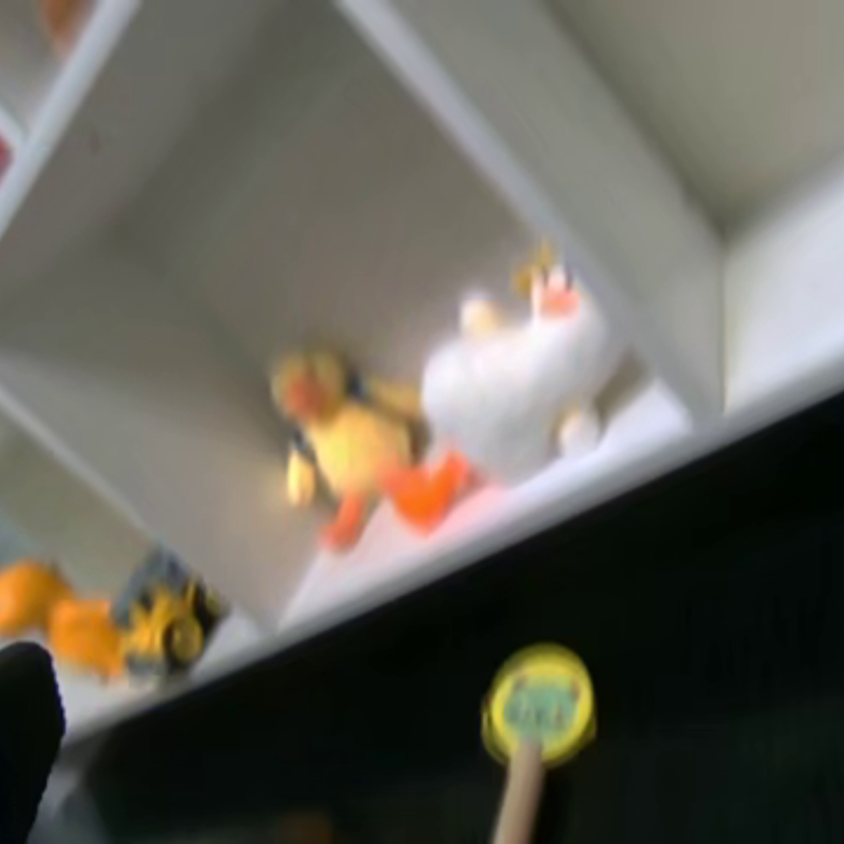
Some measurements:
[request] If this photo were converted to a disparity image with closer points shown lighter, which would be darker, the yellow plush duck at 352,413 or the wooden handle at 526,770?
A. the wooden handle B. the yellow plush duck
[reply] B. the yellow plush duck
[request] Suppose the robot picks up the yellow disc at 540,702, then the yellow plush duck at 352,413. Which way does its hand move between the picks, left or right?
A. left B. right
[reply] A. left
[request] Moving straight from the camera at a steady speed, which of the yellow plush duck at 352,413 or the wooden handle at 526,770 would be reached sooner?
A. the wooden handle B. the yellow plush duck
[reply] A. the wooden handle
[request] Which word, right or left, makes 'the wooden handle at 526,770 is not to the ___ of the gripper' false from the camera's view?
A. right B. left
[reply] A. right
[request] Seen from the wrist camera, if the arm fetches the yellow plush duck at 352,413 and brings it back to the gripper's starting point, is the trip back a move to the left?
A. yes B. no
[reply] B. no
